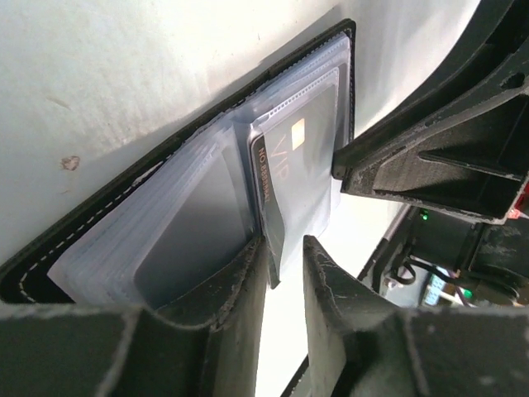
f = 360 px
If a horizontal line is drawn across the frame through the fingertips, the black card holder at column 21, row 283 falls below it.
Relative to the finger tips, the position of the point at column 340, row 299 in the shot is lower.
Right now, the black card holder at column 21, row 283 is 9.0 cm from the gripper tips.
